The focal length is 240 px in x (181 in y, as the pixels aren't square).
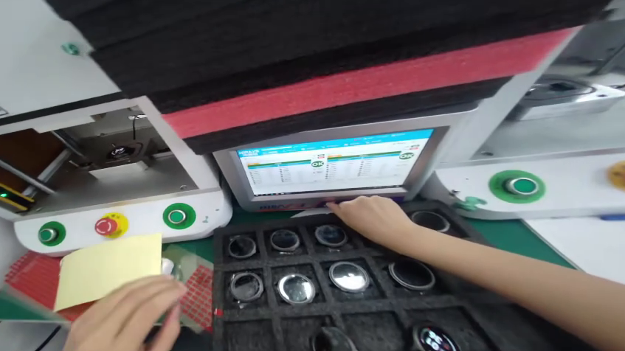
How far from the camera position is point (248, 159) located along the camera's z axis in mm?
302

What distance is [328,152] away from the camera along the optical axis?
12.47 inches

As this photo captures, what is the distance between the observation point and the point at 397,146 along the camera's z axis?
32.8cm

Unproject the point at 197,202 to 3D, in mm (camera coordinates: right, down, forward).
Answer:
(-190, 62, 367)

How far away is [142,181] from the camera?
0.385m

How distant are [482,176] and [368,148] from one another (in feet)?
0.638

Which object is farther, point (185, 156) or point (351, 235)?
point (351, 235)

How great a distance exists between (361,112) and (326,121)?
0.111 ft

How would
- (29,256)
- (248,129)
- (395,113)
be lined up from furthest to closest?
(29,256) > (395,113) > (248,129)

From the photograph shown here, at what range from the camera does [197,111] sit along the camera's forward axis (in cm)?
18.7

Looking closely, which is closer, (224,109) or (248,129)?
(224,109)

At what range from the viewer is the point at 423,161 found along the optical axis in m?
0.360

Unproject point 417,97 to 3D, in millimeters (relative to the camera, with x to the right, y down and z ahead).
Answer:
(92, -98, 267)

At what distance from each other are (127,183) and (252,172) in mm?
275

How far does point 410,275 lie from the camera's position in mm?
353

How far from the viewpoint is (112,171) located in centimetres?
37.8

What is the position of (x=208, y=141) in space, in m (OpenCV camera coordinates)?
(-0.108, -0.048, 0.232)

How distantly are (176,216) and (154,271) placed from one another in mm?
108

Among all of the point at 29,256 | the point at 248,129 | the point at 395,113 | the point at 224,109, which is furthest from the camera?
the point at 29,256

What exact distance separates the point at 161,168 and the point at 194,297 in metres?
0.298

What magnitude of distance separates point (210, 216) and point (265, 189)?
0.374 feet

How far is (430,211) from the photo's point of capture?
441mm
